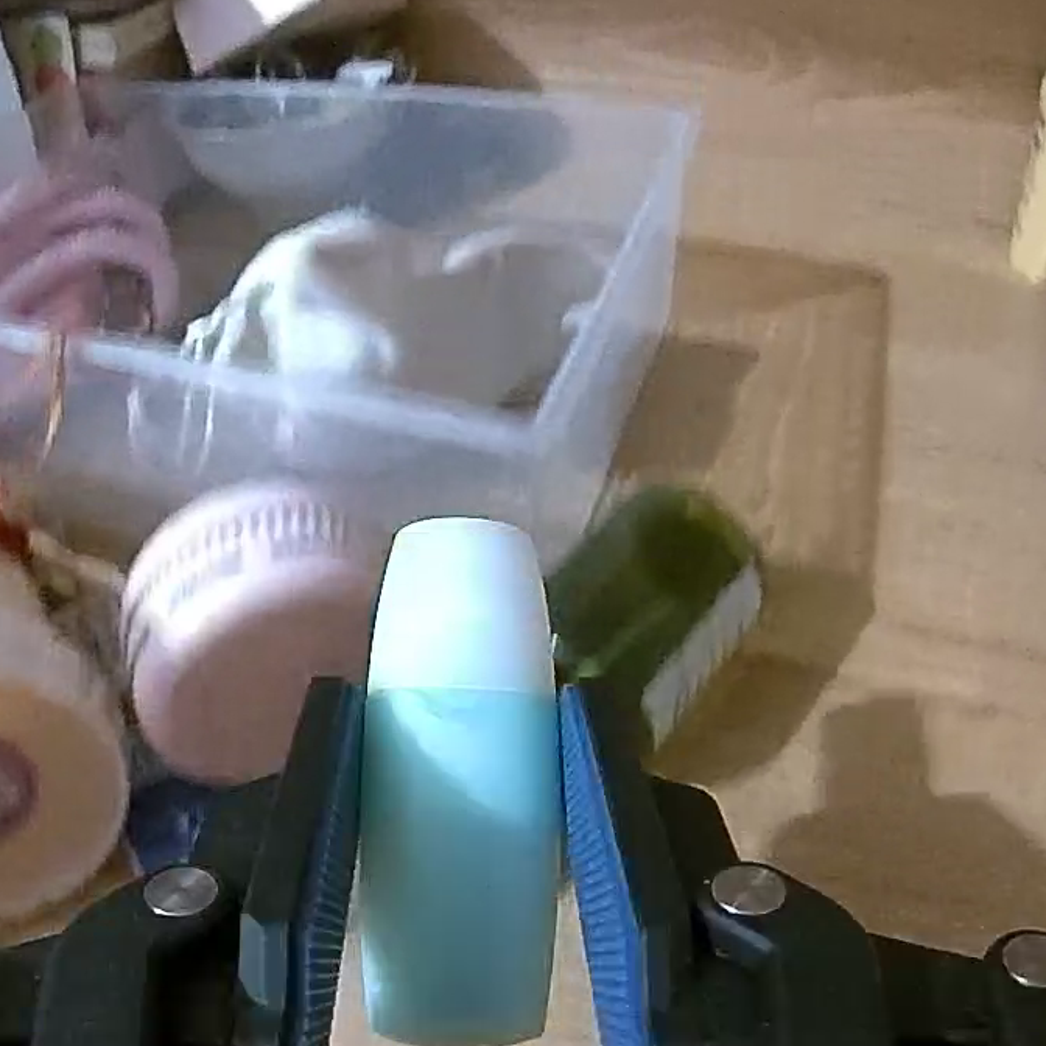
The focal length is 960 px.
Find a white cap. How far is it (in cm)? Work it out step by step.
Position in the image: (463, 606)
Edges: (378, 603), (545, 607)
Size in pixels = sqrt((545 - 378)**2 + (607 - 603)**2) = 167 px
True size ~ 2.2 cm
Distance = focal length * true size / size in pixels = 960 * 2.2 / 167 = 12.6 cm
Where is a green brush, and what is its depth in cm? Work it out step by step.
Position in the image: (656, 592)
Edges: (578, 545), (724, 661)
Size in pixels = sqrt((724 - 578)**2 + (661 - 545)**2) = 186 px
True size ~ 3.9 cm
Distance = focal length * true size / size in pixels = 960 * 3.9 / 186 = 20.1 cm
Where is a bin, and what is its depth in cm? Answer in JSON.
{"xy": [624, 280], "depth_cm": 20.5}
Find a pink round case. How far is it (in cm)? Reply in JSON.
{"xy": [251, 623], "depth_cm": 16.3}
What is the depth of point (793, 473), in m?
0.260
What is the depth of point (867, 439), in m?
0.268
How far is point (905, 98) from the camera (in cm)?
34.2
